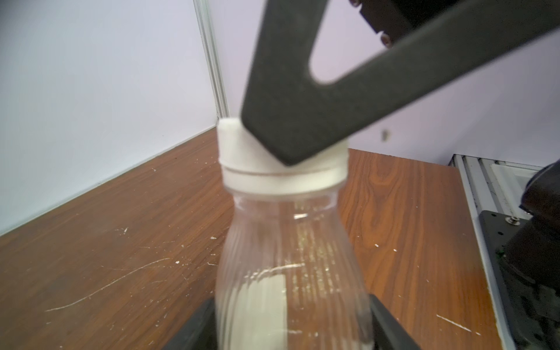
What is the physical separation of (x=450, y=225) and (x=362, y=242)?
152 millimetres

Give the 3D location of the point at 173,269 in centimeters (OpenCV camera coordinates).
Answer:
(-15.0, 10.3, 27.4)

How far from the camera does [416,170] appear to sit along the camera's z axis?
43.4 centimetres

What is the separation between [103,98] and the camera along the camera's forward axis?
0.439 m

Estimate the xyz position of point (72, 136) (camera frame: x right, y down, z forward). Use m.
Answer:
(-0.432, -0.107, 0.408)

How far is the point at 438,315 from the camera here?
0.712 ft

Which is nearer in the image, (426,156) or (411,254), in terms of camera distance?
(411,254)

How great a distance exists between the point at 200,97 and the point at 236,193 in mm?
702

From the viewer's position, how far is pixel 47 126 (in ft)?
1.231

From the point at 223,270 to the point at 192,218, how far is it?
314 mm

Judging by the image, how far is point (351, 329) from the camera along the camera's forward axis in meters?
0.061

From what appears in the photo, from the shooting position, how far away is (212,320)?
0.065m

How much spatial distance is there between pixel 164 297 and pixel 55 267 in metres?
0.191

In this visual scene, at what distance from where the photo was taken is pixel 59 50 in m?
0.368

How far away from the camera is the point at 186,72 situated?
23.30 inches

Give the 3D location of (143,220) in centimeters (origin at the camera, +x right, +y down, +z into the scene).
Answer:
(-24.5, 4.9, 35.1)

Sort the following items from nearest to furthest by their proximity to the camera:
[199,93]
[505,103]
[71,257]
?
[71,257] < [505,103] < [199,93]

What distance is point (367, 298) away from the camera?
6.7 centimetres

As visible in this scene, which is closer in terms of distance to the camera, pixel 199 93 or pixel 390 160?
pixel 390 160

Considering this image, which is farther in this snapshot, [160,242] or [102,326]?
[160,242]

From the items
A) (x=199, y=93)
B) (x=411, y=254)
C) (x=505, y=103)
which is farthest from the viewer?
(x=199, y=93)

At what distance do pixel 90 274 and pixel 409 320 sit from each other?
412 mm

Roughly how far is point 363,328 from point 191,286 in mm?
249
